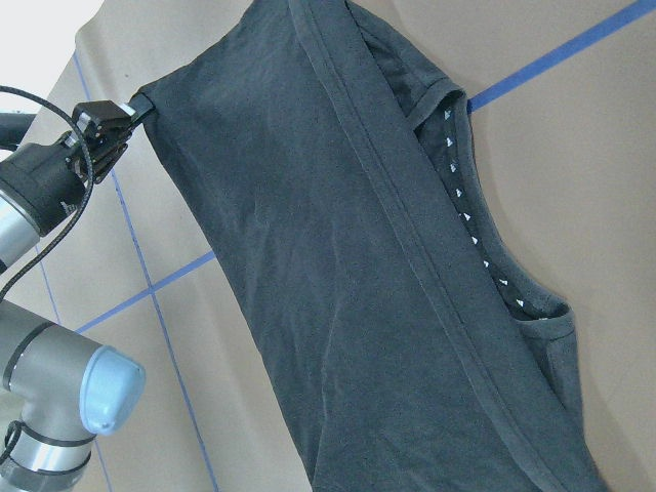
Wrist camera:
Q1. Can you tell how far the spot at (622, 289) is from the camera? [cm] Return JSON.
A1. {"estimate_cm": 31.0}

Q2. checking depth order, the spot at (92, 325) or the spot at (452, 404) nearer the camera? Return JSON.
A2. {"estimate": "spot at (452, 404)"}

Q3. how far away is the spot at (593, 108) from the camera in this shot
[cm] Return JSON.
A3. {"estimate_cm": 30.4}

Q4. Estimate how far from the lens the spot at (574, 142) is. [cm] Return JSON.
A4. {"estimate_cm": 31.5}

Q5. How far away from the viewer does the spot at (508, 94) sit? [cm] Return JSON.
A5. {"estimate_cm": 33.8}

